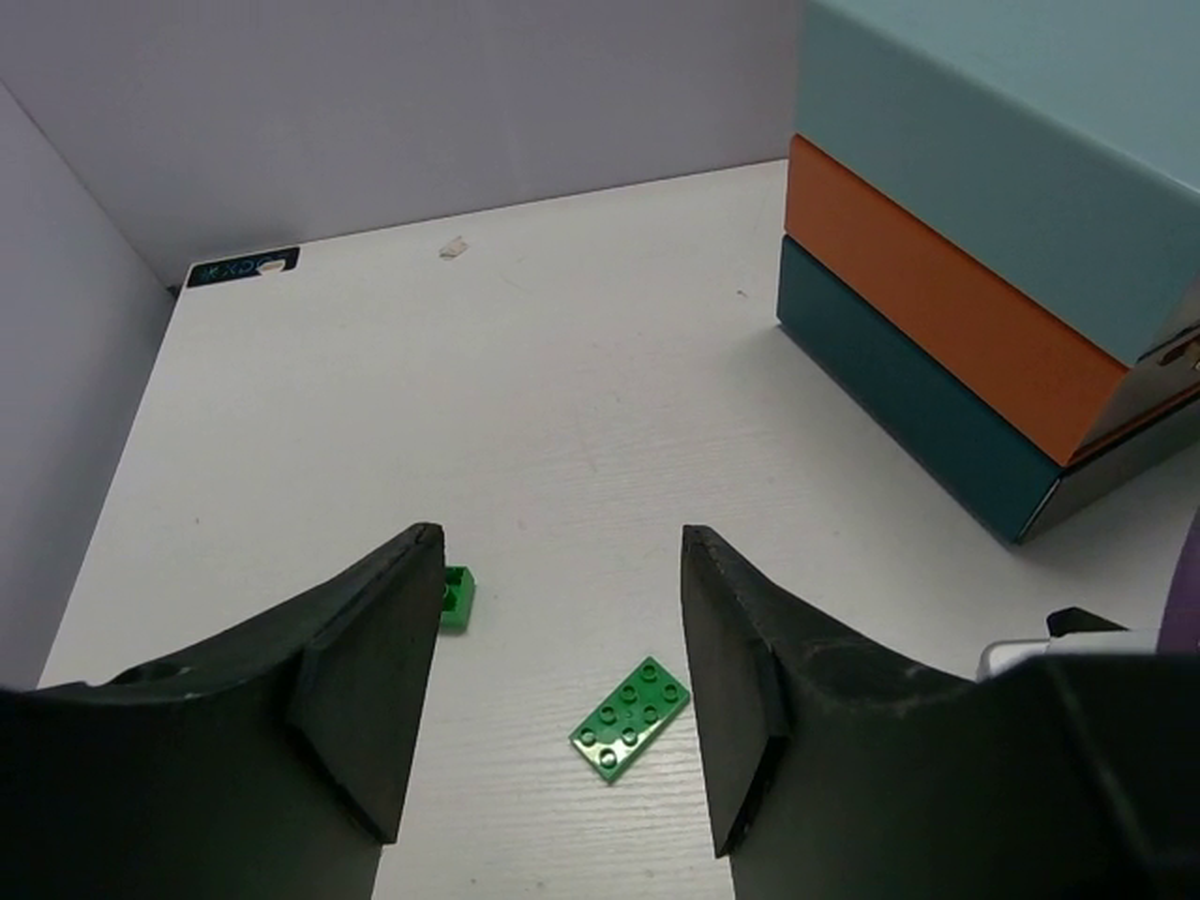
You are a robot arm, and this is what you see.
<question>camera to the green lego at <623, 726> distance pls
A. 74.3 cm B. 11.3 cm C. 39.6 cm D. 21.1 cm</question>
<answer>C</answer>
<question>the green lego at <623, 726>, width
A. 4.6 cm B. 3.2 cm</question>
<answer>B</answer>
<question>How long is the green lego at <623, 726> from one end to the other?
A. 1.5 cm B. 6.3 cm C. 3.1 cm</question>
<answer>B</answer>
